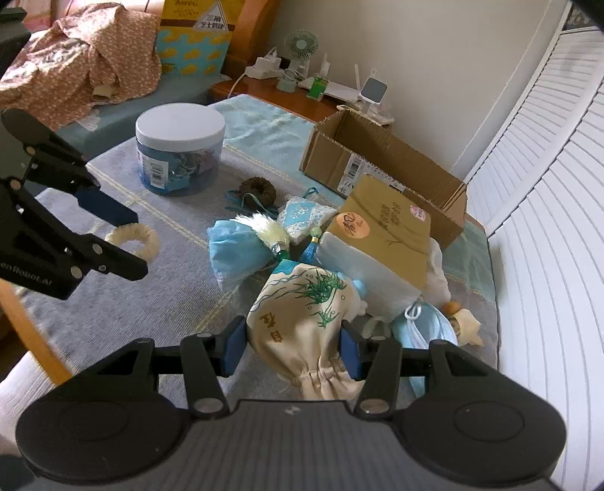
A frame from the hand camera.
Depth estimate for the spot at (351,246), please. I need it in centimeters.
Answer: Approximately 21.6cm
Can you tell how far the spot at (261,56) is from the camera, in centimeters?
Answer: Approximately 80.6cm
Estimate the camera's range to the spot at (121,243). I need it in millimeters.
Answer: Approximately 180mm
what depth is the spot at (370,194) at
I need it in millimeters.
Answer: Approximately 270mm
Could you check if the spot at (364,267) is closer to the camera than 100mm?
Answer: No
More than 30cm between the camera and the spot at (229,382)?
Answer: No
